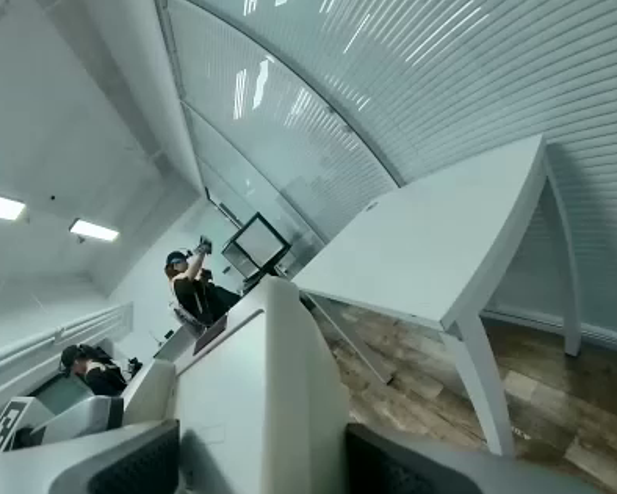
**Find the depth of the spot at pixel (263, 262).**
2.414 m

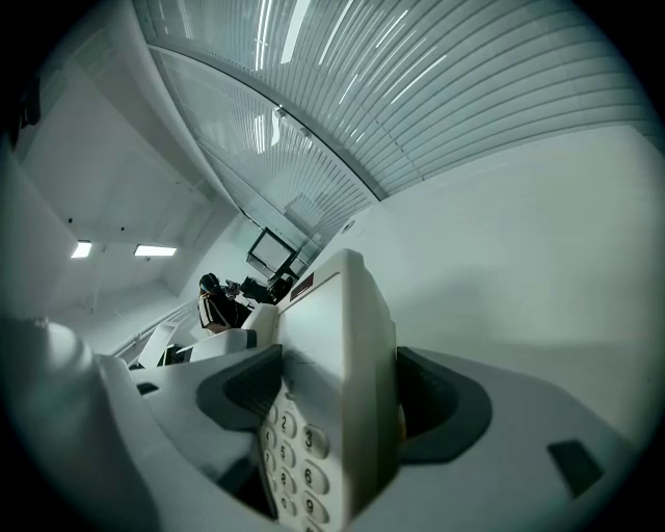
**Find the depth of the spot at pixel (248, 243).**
3.971 m

